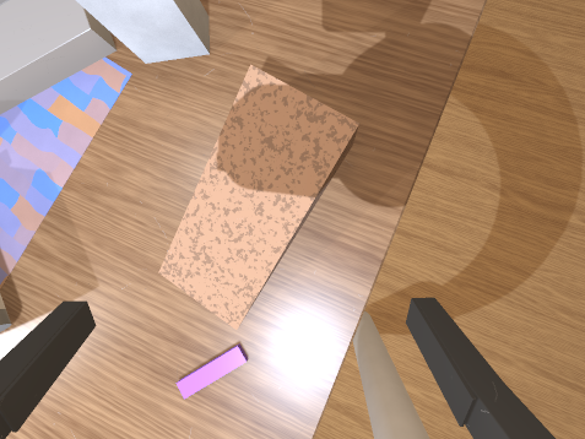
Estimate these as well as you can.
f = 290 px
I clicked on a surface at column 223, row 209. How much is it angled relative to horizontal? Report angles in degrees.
15 deg
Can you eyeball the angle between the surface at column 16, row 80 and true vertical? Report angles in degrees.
1 deg
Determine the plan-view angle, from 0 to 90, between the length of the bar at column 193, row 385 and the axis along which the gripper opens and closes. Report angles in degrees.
32 deg
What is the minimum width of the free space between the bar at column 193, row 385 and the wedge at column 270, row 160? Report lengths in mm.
11mm
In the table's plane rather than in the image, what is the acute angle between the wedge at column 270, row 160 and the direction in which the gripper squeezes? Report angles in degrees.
57 deg
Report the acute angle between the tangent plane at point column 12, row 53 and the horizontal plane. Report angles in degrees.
0 deg
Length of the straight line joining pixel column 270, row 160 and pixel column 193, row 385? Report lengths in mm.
204mm
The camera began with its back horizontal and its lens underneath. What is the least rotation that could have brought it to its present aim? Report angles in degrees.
7 deg
